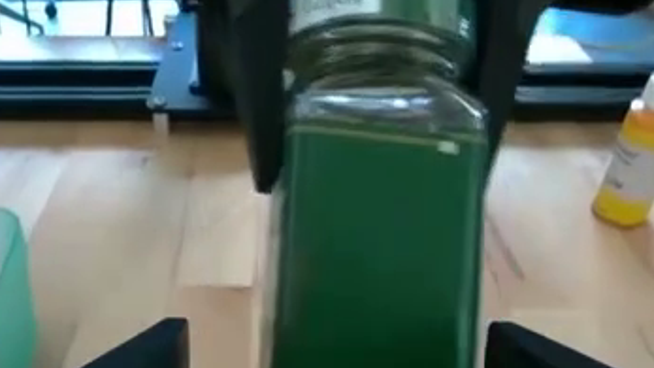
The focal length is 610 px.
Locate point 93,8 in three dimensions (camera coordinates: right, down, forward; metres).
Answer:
(-1.110, -0.827, 2.880)

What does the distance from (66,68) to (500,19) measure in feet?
1.544

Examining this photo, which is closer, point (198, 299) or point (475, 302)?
point (475, 302)

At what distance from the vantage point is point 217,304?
1.092 ft

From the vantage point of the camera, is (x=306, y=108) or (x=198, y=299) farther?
(x=198, y=299)

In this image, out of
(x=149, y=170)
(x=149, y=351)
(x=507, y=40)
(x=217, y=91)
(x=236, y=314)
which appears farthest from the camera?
(x=217, y=91)

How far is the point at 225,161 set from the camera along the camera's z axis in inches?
17.81

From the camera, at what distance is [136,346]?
0.289 ft

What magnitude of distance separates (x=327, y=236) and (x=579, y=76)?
0.507 meters

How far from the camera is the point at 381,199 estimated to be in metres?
0.121

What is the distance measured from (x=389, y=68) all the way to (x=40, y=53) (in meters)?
0.521

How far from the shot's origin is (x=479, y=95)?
5.68 inches

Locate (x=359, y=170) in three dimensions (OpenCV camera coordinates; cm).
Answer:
(0.6, -0.2, 12.1)

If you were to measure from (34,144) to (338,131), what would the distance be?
0.408 m

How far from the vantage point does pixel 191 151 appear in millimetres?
462

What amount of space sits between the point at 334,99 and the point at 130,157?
0.360 m

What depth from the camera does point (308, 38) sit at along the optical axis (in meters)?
0.131

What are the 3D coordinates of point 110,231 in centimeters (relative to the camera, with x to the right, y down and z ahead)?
(-13.9, 3.0, 38.0)

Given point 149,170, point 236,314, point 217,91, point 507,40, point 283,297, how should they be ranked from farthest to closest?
point 217,91 > point 149,170 > point 236,314 > point 507,40 > point 283,297

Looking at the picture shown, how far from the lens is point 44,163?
440 mm

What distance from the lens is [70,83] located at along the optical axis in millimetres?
527

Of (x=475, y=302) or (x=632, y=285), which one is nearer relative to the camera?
(x=475, y=302)
